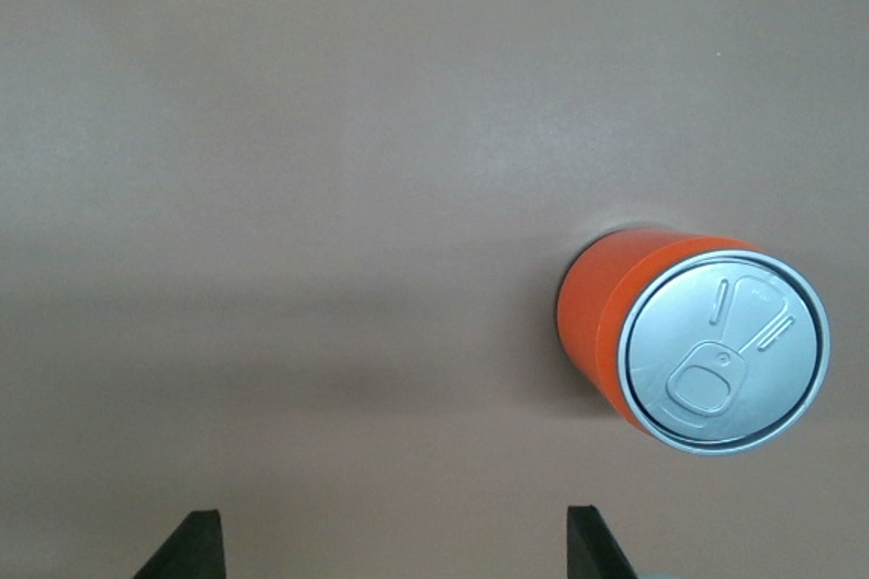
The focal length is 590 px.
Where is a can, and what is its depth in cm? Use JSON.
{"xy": [697, 331], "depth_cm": 44.2}
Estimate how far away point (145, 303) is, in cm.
66.0
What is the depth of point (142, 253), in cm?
64.9
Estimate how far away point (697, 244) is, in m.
0.453
